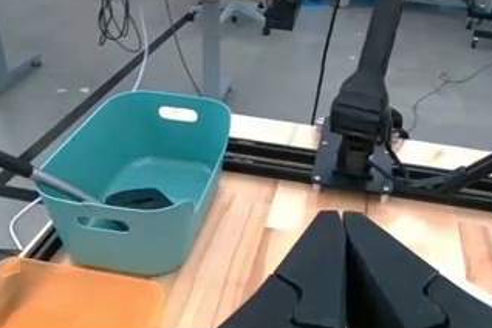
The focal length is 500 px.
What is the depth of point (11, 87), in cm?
276.1
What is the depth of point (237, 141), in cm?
85.3
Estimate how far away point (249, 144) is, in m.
0.850
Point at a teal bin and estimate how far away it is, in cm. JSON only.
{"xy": [149, 144], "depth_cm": 80.5}
